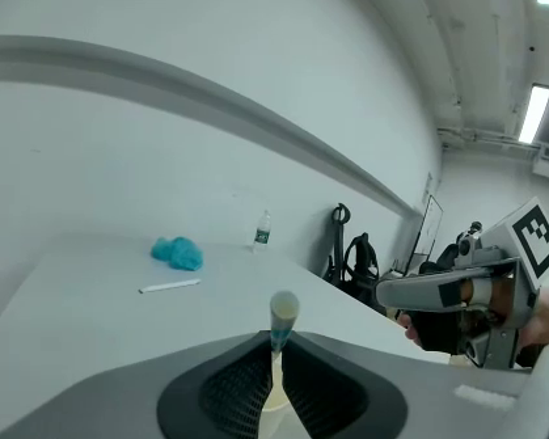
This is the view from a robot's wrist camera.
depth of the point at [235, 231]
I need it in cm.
The camera is 113.4 centimetres from the point at [235, 231].

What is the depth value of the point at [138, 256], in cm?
Its depth is about 59.0 centimetres.

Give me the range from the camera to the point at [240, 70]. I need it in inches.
32.0 inches from the camera.

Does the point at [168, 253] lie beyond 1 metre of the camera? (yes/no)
No

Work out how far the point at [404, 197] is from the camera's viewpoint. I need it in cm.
Approximately 226.1 centimetres.

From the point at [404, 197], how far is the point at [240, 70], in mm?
About 2336 millimetres apart.

